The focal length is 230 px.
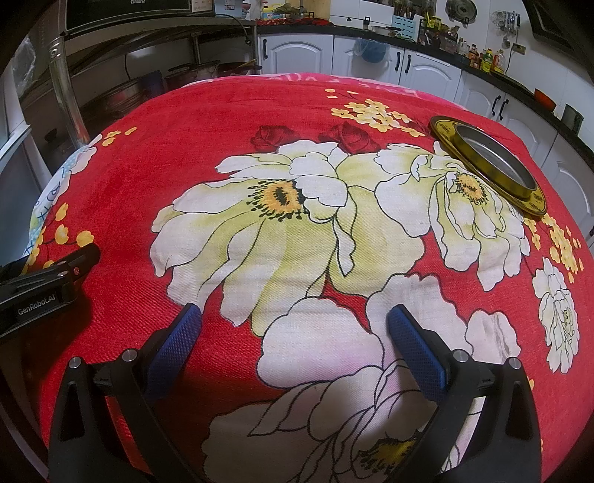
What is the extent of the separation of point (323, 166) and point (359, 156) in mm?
33

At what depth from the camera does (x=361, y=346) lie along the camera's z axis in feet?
0.286

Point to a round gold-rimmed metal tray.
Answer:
[486, 159]

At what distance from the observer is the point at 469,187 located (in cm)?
14.3

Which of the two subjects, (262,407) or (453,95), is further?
(453,95)

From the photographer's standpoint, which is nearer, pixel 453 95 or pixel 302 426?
pixel 302 426

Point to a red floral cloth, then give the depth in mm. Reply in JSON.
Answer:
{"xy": [223, 122], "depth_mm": 204}

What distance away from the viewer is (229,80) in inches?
12.27

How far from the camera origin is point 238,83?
0.300m

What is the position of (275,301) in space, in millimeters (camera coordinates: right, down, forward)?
(-9, 26, 100)

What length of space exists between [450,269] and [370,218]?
0.183 feet

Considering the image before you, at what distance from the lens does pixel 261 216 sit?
0.124 meters

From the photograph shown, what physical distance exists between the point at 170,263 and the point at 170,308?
2.5 centimetres

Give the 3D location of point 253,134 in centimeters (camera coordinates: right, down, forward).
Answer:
(-3.8, -9.9, 18.7)

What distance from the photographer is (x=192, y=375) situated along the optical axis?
0.078m

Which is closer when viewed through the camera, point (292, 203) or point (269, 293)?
point (269, 293)

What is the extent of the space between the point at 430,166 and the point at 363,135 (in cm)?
6.5

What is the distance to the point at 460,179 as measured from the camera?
0.147 meters

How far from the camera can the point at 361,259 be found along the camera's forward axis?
0.357 feet
